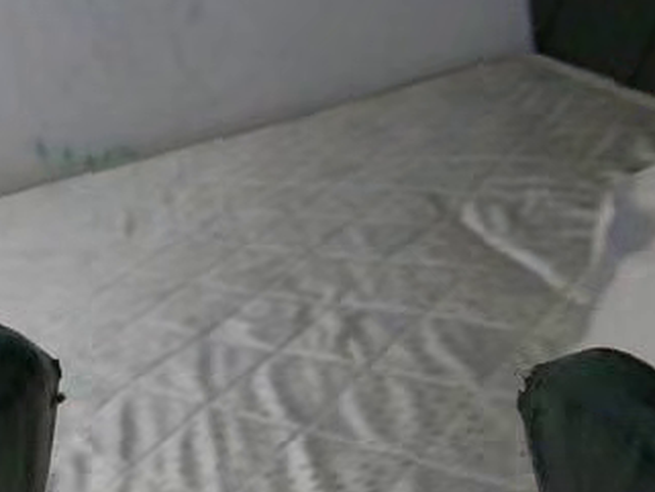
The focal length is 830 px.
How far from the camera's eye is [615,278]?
0.53 metres

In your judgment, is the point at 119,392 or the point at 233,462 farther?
the point at 119,392

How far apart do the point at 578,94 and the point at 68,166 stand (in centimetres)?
78.8

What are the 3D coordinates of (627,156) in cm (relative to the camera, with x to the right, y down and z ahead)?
(33.7, -9.8, 100.7)

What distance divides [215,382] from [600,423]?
2.145 feet

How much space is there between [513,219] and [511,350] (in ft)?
0.82

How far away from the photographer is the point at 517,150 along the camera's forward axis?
1084mm

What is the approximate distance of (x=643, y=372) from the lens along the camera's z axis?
92mm

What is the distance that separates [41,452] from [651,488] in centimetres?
6.6

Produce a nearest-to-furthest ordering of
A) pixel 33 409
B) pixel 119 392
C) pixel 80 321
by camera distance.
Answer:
pixel 33 409 < pixel 119 392 < pixel 80 321

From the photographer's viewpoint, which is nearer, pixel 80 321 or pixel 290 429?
pixel 290 429

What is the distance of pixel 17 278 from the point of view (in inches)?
39.96

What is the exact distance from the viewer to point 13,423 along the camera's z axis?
79 mm

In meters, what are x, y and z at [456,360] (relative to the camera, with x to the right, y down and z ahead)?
(0.105, 0.096, 0.698)

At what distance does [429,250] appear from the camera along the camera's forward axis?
88.9 cm

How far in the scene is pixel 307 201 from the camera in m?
1.06

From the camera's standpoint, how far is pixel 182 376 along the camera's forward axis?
0.74m

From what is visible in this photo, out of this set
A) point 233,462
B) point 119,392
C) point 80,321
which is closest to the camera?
point 233,462

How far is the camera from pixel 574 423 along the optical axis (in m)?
0.09

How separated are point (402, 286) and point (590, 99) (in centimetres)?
51.5

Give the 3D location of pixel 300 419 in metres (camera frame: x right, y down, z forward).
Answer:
(-0.021, 0.138, 0.654)

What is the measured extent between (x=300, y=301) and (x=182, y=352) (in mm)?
132

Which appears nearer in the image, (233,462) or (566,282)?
(233,462)
